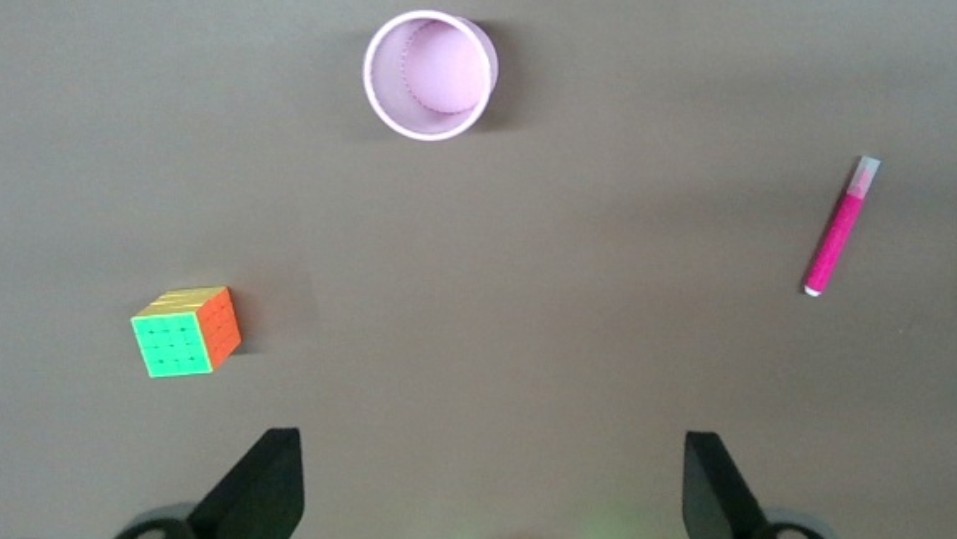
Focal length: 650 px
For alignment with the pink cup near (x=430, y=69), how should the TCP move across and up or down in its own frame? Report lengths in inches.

Left: 3.0 inches; up: 6.3 inches.

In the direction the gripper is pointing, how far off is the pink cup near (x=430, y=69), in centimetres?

About 39.2 centimetres.

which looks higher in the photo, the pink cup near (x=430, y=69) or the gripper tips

The pink cup near (x=430, y=69).

